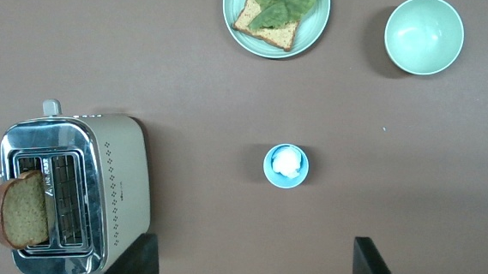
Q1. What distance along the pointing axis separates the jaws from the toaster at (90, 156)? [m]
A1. approximately 0.333 m

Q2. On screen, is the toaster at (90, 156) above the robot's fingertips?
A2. yes

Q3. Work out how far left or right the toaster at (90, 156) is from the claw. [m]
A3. left by 0.271 m

